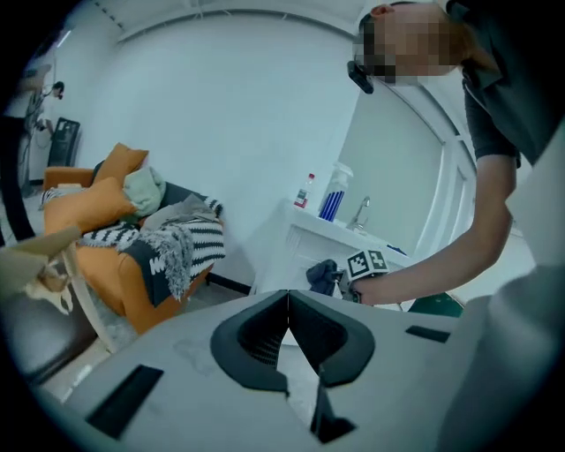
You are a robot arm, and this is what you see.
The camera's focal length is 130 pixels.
Measured from the camera, the spot at (x=230, y=165) is 80 centimetres away.
In the real scene, the spot at (x=310, y=244) and the spot at (x=407, y=222) are separated by 150 centimetres, point to point.
The camera is separated from the spot at (x=166, y=220) by 48 centimetres.
Measured from the camera, the spot at (x=232, y=185) is 83 centimetres away.
